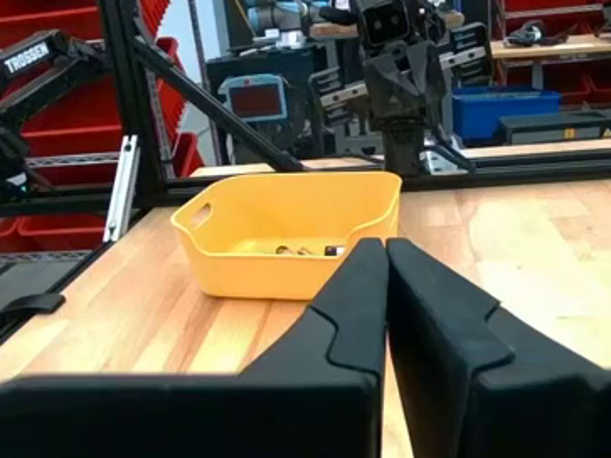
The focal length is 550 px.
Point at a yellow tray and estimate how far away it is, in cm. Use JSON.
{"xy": [313, 211], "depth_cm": 56.9}
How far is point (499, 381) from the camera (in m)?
0.06
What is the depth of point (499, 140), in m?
2.37
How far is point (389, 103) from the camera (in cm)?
54.3
